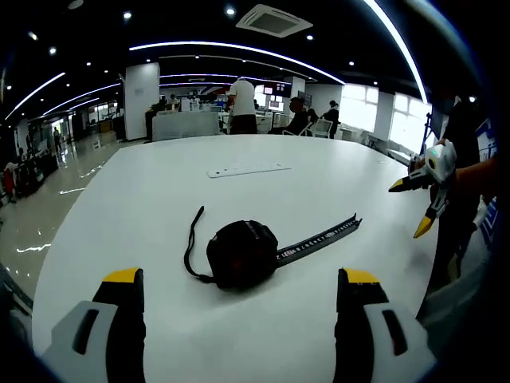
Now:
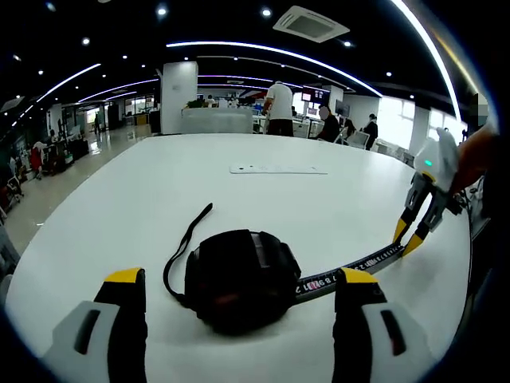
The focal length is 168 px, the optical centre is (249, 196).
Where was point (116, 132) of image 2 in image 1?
[81, 142]
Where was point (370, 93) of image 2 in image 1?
[333, 82]
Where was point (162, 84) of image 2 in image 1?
[124, 89]
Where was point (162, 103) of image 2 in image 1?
[126, 108]
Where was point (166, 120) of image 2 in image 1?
[131, 125]
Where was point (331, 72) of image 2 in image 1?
[293, 64]
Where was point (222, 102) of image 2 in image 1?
[185, 101]
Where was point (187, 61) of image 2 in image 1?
[149, 63]
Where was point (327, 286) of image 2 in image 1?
[298, 252]
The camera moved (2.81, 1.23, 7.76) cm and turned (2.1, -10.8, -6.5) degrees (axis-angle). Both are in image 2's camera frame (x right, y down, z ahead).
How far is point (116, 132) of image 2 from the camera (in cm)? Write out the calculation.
Same point in image 1: (81, 142)
Lens distortion: too large to triangulate
Estimated depth ≈ 387.0 cm
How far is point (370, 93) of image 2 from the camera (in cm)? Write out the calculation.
Same point in image 1: (333, 82)
Lens distortion: too large to triangulate
Estimated depth ≈ 419.7 cm
